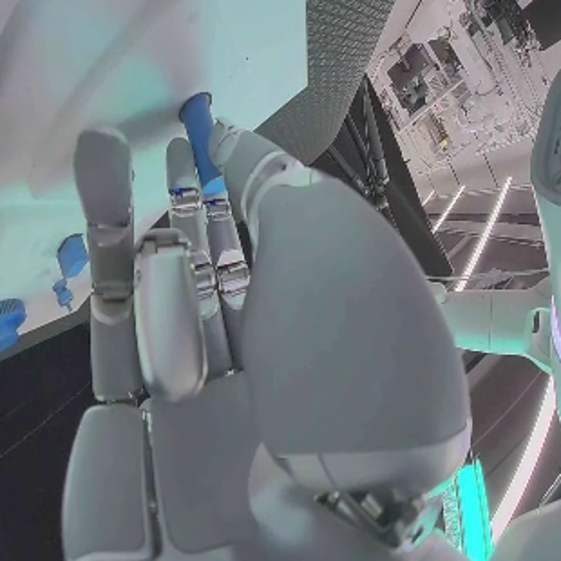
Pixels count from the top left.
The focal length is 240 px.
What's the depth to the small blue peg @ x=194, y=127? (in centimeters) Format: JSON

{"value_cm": 11.1}

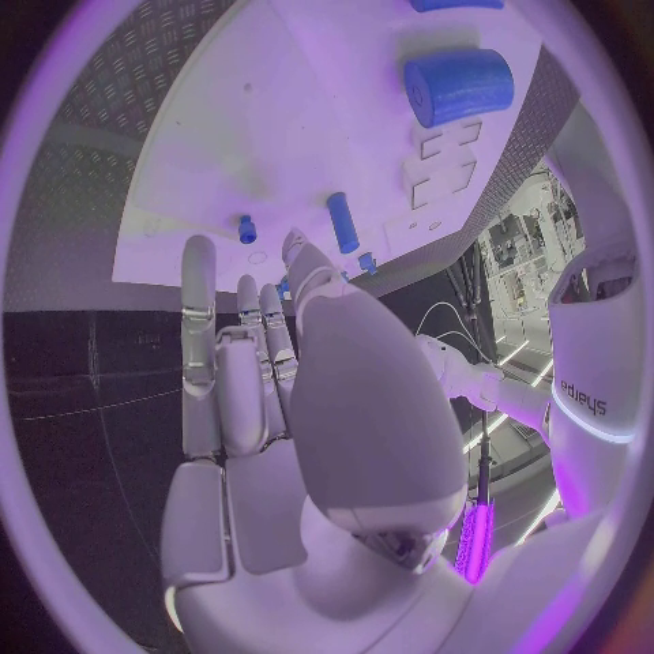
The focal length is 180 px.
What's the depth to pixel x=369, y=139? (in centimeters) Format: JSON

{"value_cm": 10.2}

